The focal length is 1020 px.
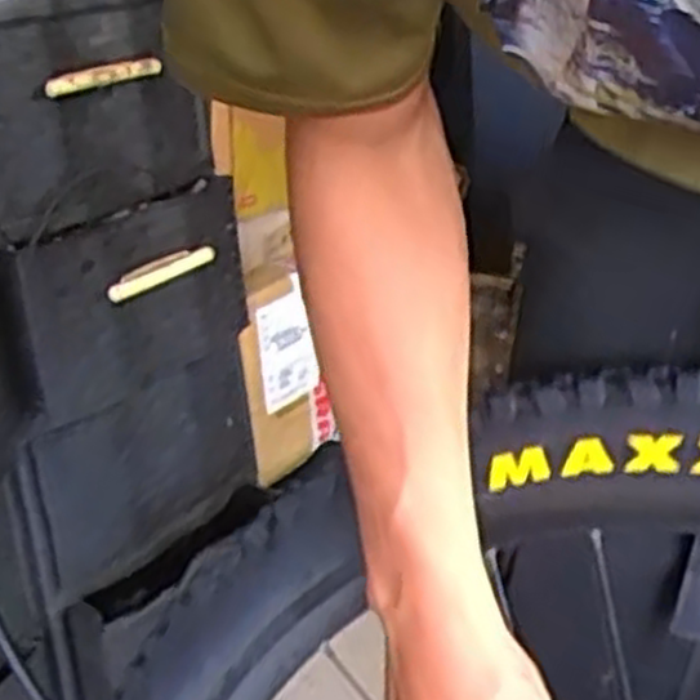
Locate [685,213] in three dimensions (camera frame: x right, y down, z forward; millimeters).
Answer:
(175, -72, 537)

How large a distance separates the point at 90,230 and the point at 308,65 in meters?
0.65

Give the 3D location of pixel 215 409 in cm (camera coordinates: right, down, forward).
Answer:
(-15.8, 6.9, 119.8)

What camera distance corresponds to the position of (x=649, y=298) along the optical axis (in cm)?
54.8

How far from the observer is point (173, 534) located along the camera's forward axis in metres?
1.21

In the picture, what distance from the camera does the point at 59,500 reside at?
105.2cm

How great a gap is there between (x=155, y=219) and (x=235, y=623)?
0.54 meters

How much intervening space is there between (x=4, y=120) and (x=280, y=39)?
642 millimetres

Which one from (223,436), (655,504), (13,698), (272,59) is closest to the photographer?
(272,59)

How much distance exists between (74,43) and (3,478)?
42.8cm

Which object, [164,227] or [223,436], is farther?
[223,436]

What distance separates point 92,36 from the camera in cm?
98.3

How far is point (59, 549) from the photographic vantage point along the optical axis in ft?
3.50

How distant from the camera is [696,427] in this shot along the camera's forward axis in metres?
0.50

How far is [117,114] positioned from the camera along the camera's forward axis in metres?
1.01

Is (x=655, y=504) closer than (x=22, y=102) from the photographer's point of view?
Yes

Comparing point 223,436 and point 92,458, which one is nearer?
point 92,458

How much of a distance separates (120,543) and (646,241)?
0.77 m

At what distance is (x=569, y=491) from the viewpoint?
535 mm

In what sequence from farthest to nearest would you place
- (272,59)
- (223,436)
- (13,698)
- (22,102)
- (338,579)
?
1. (223,436)
2. (13,698)
3. (22,102)
4. (338,579)
5. (272,59)

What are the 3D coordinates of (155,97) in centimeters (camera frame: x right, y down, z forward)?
(-20.7, -26.8, 105.1)

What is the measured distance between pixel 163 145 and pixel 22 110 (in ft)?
0.56

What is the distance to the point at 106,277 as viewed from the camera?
98.7 cm
